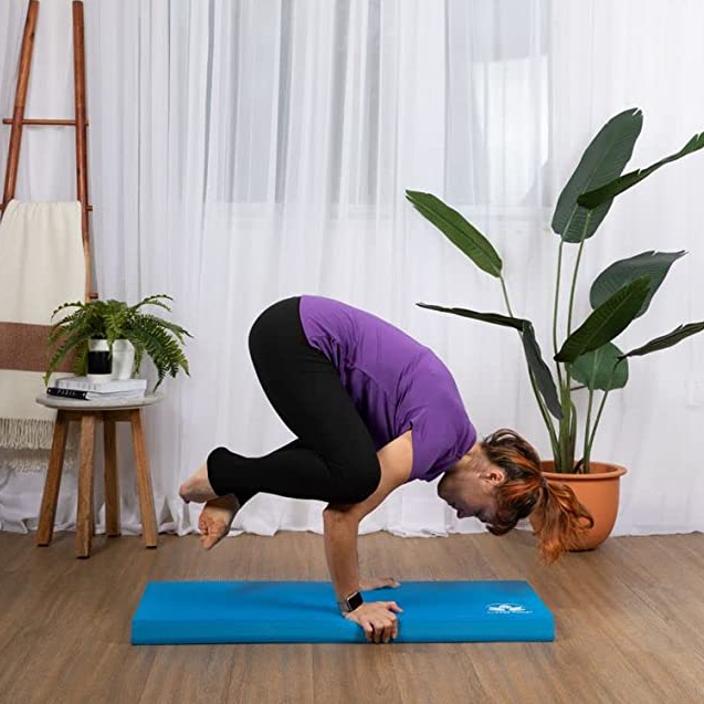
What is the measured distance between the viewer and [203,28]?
378cm

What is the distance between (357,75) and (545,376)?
1214 millimetres

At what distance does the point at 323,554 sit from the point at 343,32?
1757 millimetres

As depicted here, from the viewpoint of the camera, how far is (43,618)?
281 cm

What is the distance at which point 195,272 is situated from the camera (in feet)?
12.6

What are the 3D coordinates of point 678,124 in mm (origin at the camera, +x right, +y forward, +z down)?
(1141, 3927, -797)

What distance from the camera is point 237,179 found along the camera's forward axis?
12.6 ft

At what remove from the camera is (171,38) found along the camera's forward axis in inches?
149

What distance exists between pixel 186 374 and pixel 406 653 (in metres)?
1.55

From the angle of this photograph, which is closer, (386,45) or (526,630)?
(526,630)

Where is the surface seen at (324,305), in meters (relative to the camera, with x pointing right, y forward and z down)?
(-0.07, 2.84, -0.12)

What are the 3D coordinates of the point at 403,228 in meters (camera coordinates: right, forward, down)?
(0.18, 3.87, -0.43)

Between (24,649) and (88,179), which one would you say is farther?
(88,179)

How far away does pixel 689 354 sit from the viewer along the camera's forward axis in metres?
3.98

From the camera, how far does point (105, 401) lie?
3449 mm

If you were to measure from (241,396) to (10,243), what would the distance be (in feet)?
3.06

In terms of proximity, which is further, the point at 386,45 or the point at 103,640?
the point at 386,45

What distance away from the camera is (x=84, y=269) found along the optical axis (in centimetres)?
377

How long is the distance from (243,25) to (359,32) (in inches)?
15.6

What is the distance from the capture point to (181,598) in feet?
9.12

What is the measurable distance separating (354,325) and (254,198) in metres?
1.20
